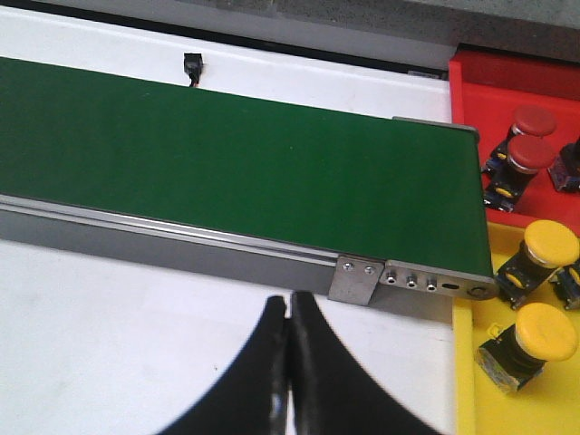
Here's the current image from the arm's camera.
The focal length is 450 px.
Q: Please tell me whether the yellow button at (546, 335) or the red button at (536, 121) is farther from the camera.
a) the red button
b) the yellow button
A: a)
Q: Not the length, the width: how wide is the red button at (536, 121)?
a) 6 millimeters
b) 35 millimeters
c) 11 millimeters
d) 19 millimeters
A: b)
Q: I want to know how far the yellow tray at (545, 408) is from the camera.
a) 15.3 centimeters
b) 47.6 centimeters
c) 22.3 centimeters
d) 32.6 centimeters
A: d)
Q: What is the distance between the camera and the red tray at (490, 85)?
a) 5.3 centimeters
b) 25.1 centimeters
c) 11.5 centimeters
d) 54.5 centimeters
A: d)
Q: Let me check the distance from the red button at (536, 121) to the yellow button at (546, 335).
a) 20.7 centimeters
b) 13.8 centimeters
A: a)
